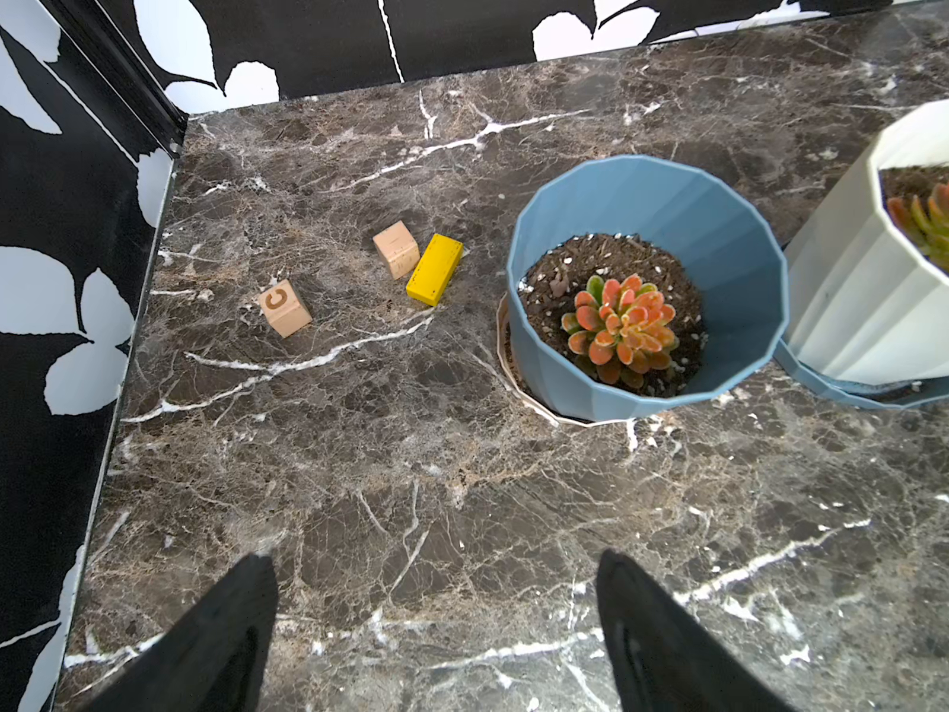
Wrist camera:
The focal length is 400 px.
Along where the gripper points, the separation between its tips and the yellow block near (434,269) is 27.6 centimetres.
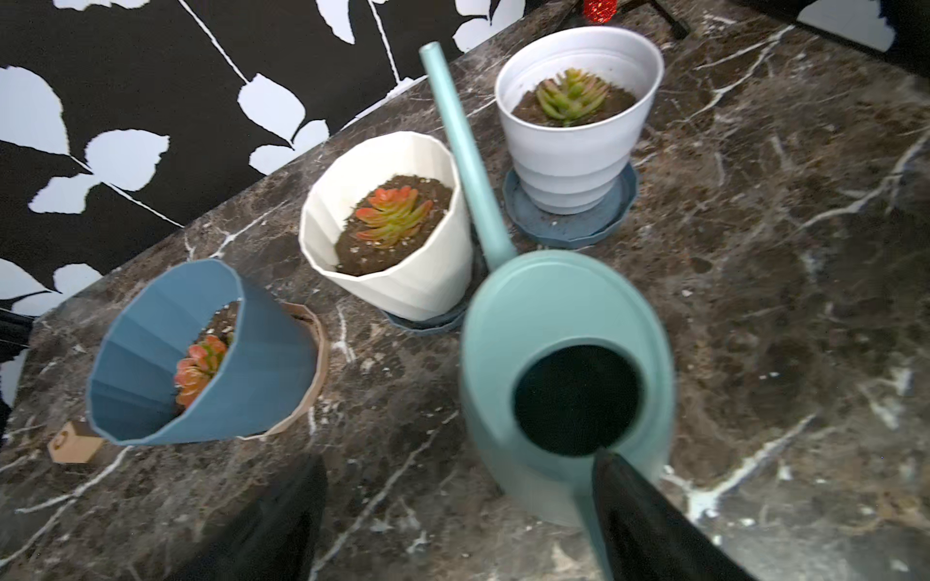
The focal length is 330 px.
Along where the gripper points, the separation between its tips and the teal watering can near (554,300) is 5.8 centimetres.
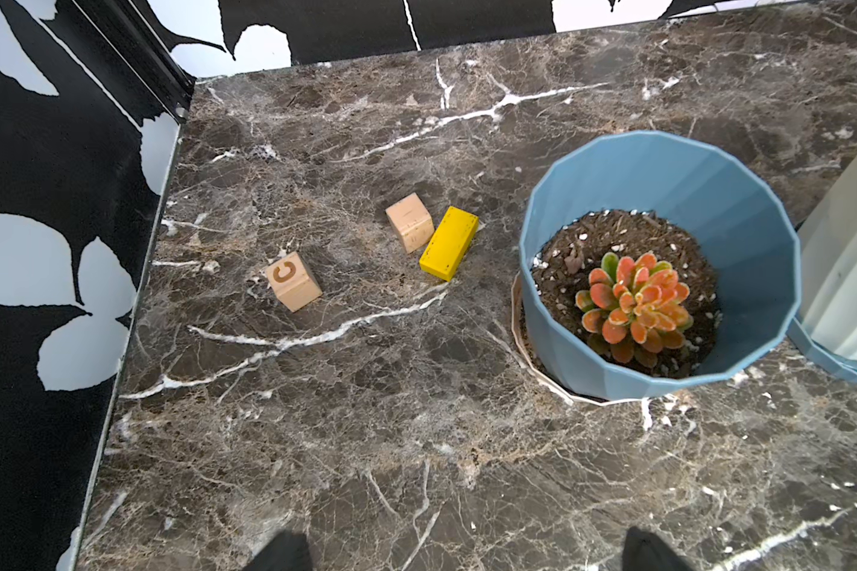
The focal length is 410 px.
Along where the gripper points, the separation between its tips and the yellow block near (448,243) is 27.4 centimetres.
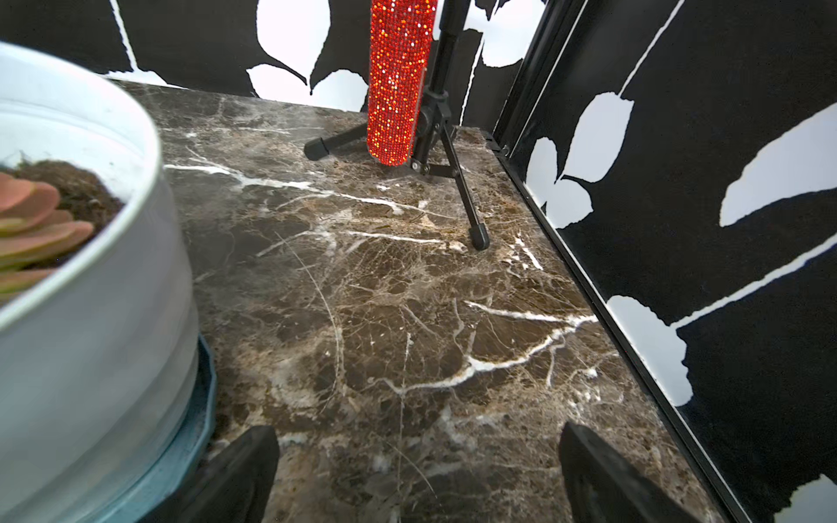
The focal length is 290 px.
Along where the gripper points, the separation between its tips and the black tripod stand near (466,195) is 19.7 centimetres.
